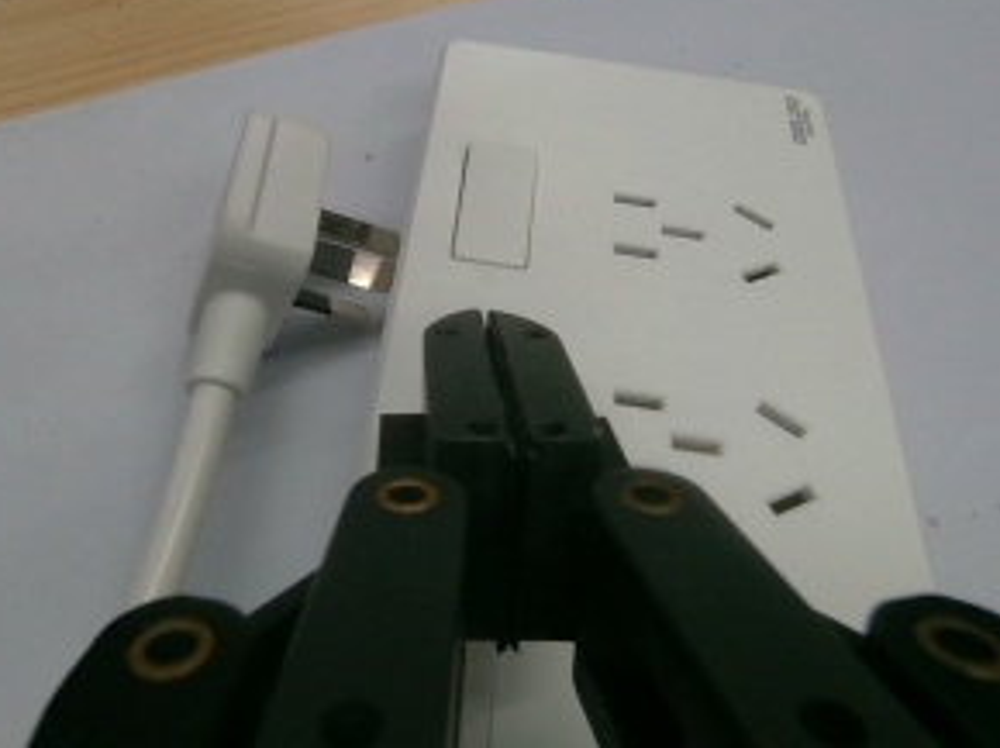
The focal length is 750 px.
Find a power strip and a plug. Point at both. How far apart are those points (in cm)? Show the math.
Power strip: pixel (629, 215), depth ≈ 14.2 cm
Plug: pixel (281, 239), depth ≈ 12.4 cm
Offset across the image ≈ 6.3 cm
Depth offset = 14.2 - 12.4 = 1.8 cm
Distance = √(offset across the image² + depth offset²) = √(6.3² + 1.8²) = 6.6 cm
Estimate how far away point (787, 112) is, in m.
0.16
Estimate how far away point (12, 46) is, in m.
0.23
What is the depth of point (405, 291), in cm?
13.0
